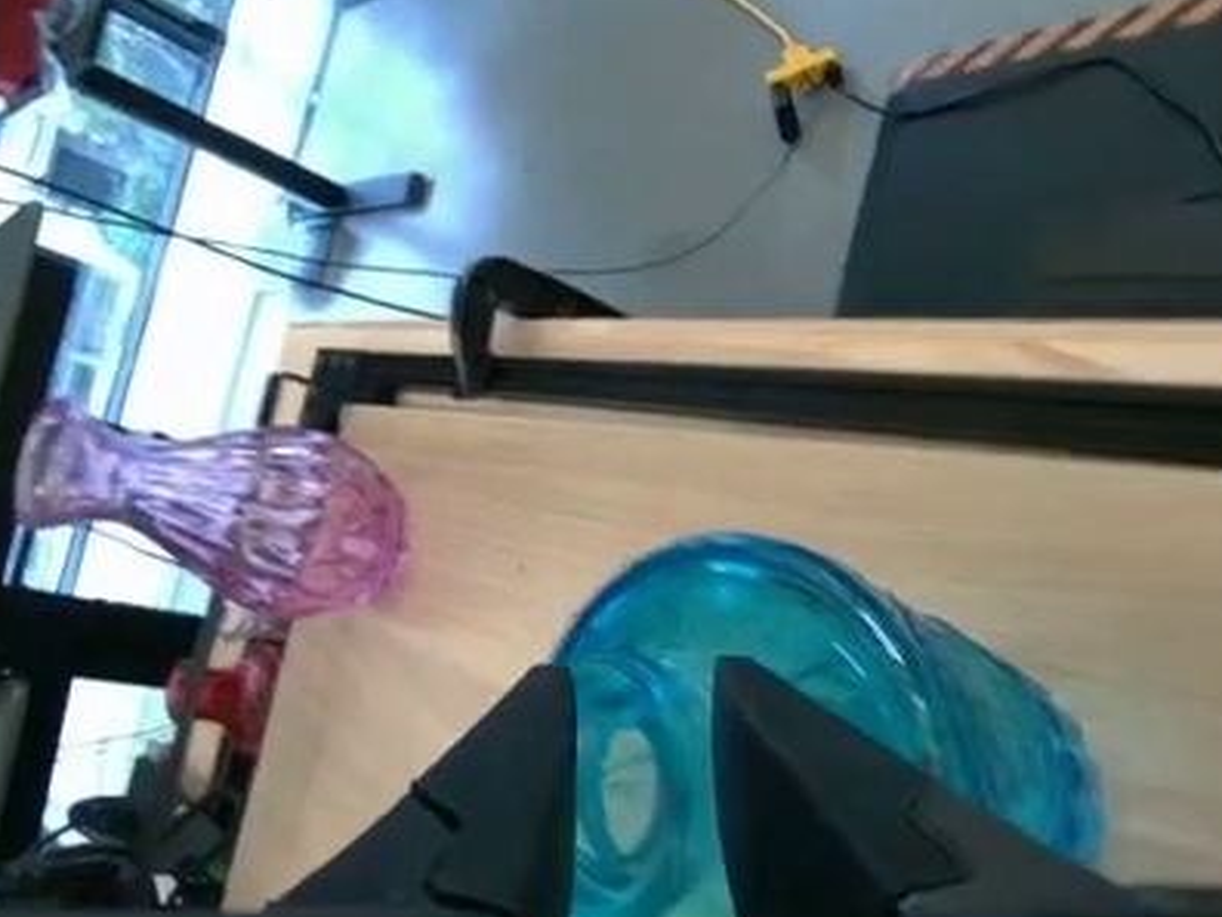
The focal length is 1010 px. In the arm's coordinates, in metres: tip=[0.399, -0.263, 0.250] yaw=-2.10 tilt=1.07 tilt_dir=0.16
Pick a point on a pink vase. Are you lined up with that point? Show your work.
Pink vase: at (263, 504)
Going straight down, the gripper lands at: (1041, 784)
Offset right in the image ~ -0.184 m
Offset up in the image ~ 0.094 m
Image right, in the arm's axes = (cos(yaw), sin(yaw)) = (cos(-2.10), sin(-2.10)) = (-0.505, -0.863)
Image up, in the arm's axes = (-sin(yaw), cos(yaw)) = (0.863, -0.505)
Move = offset right * image right + offset up * image up = -0.184 * (-0.505, -0.863) + 0.094 * (0.863, -0.505) = (0.174, 0.111) m
Target = tip + move = (0.399, -0.263) + (0.174, 0.111) = (0.573, -0.152) m
Length of the move = sqrt(0.174**2 + 0.111**2) = 0.206 m
Lined up (within 0.02 m)? 0.206 >= 0.02, so no
